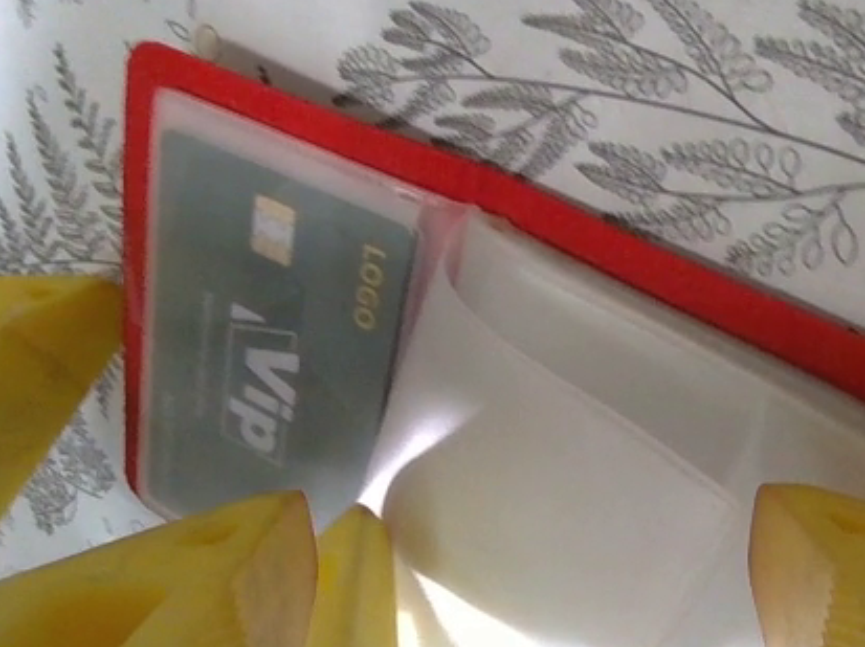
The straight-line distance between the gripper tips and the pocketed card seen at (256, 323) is 75 mm.
